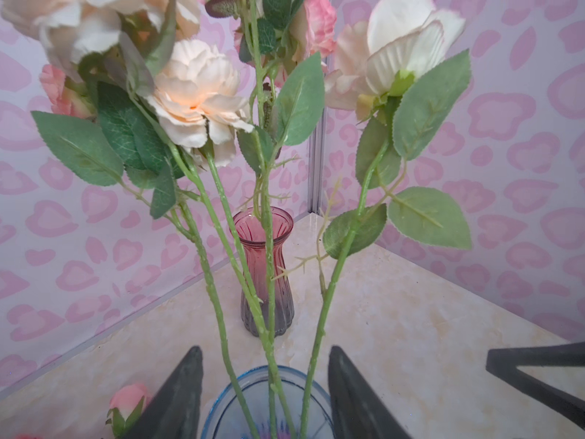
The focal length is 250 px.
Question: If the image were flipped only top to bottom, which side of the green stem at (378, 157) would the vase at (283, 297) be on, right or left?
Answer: left

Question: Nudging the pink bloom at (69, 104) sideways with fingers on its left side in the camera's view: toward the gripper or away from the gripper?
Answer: toward the gripper

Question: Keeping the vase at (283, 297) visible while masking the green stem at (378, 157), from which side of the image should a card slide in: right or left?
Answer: right

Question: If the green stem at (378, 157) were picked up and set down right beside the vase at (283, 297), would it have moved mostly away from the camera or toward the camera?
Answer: away from the camera

